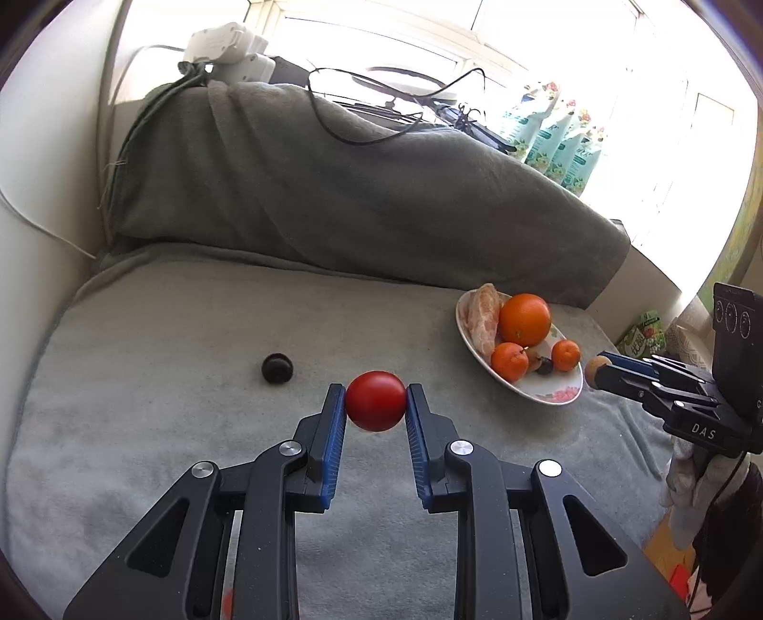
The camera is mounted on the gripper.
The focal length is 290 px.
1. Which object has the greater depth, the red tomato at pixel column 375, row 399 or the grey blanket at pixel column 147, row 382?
The grey blanket.
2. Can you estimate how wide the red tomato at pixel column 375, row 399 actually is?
2.4 cm.
